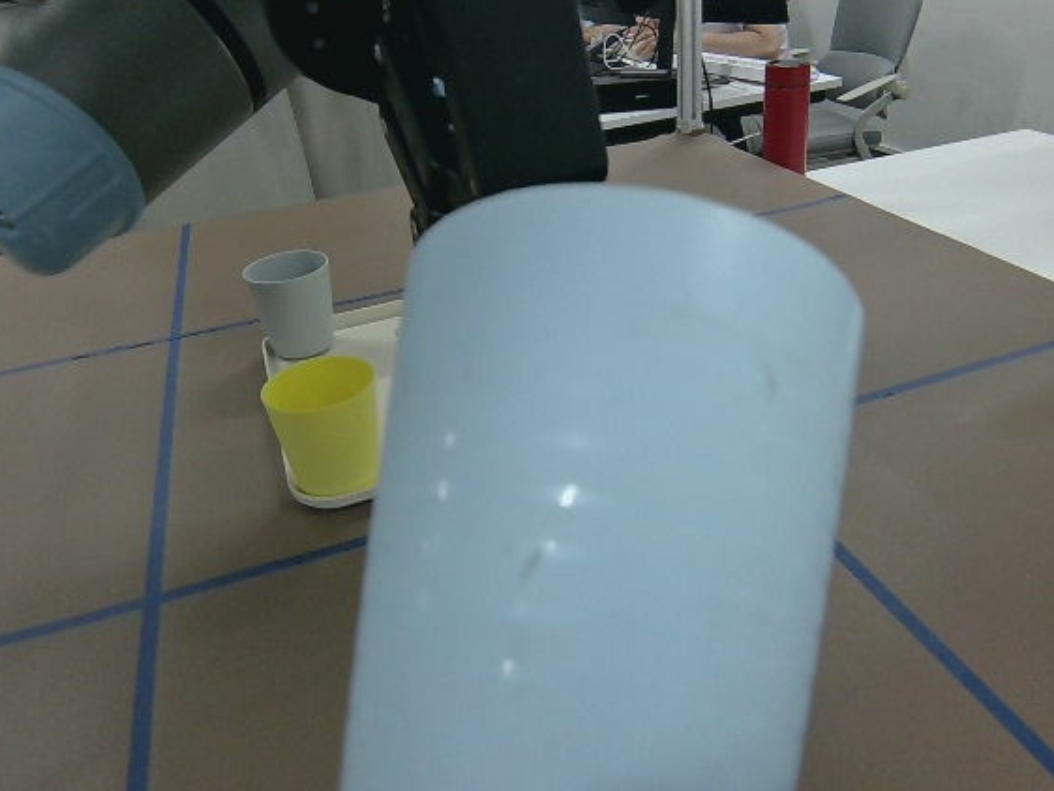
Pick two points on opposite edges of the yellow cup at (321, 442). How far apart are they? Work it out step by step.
True size ≈ 9.7 cm
Edges: (315, 359), (326, 495)
Size in pixels = √((326 - 315)² + (495 - 359)²) = 136 px
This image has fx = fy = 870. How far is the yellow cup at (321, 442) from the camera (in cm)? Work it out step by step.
Distance from the camera = focal length × true size / size in pixels = 870 × 9.7 / 136 = 62.1 cm
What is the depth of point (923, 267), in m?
0.870
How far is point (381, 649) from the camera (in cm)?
16.1
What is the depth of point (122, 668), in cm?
48.7
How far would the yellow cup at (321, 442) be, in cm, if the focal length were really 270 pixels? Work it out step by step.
Distance from the camera = focal length × true size / size in pixels = 270 × 9.7 / 136 = 19.3 cm
